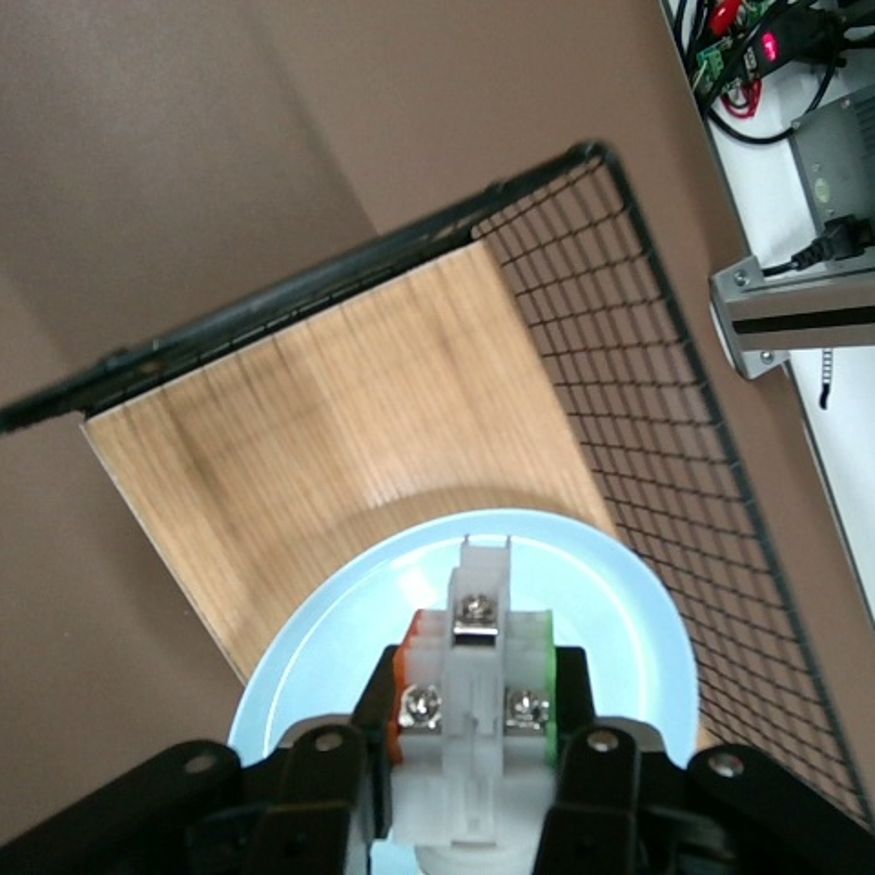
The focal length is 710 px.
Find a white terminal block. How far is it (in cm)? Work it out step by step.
Position in the image: (474, 779)
Endpoints: (400, 707), (555, 707)
Span in the image = 555 - 400 = 155 px
Real span ≈ 2.8 cm
Distance = focal length × real span / span in the image = 710 × 2.8 / 155 = 12.8 cm
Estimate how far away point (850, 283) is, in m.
0.393
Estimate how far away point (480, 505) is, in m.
0.274
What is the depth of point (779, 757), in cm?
30.1
